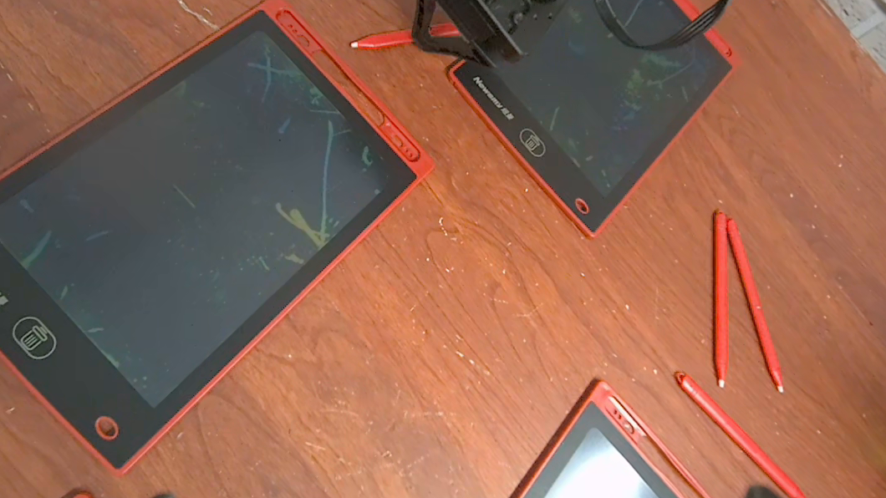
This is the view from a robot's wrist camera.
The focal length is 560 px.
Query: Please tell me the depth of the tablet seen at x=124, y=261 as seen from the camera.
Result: ~28.4 cm
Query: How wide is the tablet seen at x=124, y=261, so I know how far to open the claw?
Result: ~14.2 cm
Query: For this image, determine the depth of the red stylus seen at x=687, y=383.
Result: ~35.8 cm
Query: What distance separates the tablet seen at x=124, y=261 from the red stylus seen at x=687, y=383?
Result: ~33.2 cm
